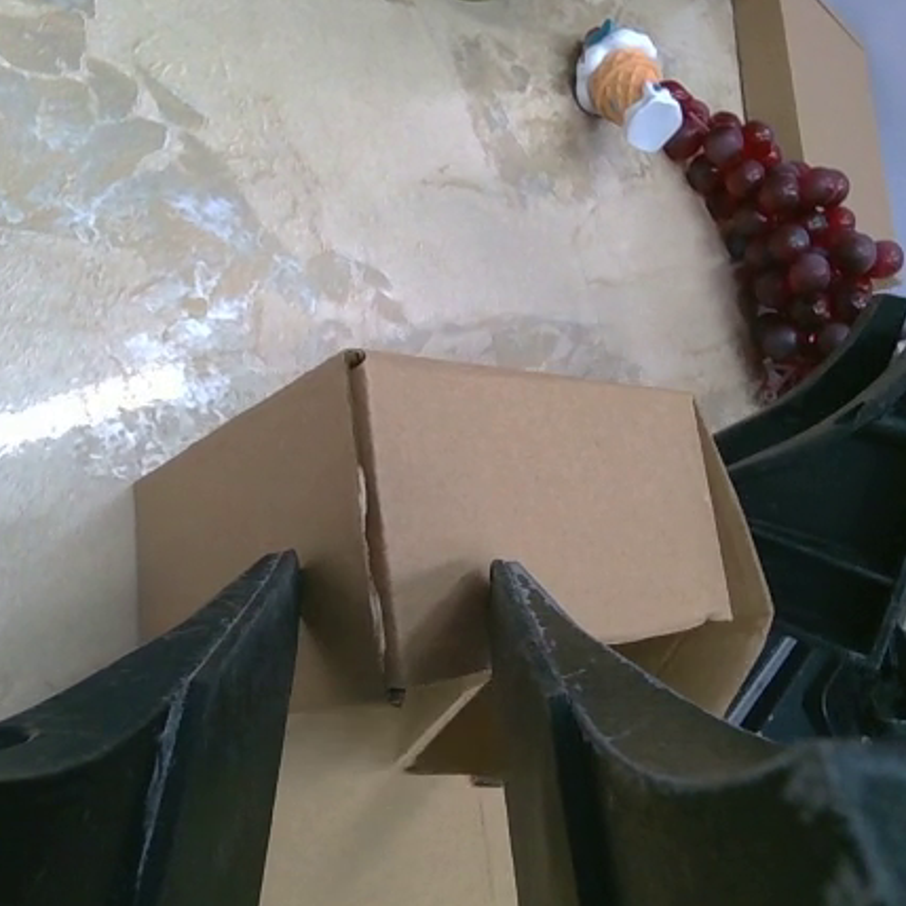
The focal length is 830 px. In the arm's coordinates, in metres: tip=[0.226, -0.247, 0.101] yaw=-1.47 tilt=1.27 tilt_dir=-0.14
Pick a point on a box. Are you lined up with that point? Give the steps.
Box: at (408, 474)
Spot straight below the gripper: (392, 575)
Error right in the picture: about -0.004 m
Error up in the picture: about 0.017 m
Picture right, in the arm's axes = (cos(yaw), sin(yaw)) = (cos(-1.47), sin(-1.47)) = (0.101, -0.995)
Picture up, in the arm's axes = (-sin(yaw), cos(yaw)) = (0.995, 0.101)
Move = error right * picture right + error up * picture up = -0.004 * (0.101, -0.995) + 0.017 * (0.995, 0.101) = (0.017, 0.006) m
Target = tip + move = (0.226, -0.247) + (0.017, 0.006) = (0.243, -0.241) m
Distance to move = sqrt(0.017^2 + 0.006^2) = 0.018 m
Lined up (within 0.02 m)? 0.018 < 0.02, so yes
